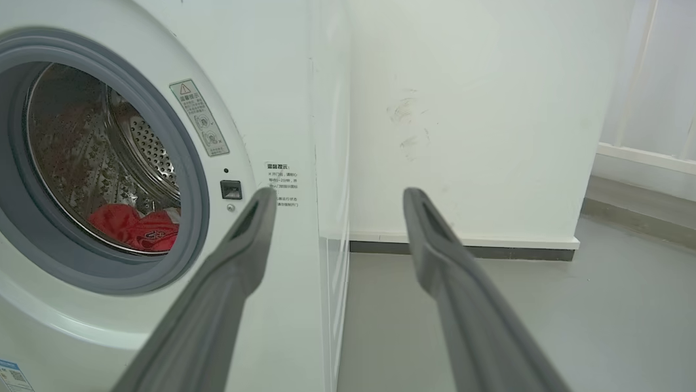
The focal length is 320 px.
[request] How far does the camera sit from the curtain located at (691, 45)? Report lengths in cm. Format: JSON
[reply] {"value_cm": 107.8}
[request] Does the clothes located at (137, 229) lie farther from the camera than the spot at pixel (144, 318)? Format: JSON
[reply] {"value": true}
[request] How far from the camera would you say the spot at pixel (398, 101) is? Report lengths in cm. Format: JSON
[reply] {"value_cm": 87.7}
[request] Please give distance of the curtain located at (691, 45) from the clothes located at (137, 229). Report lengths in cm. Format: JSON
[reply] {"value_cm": 177.2}
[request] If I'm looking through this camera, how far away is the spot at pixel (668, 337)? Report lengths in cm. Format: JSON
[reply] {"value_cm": 75.9}
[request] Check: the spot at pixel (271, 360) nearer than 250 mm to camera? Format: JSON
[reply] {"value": false}
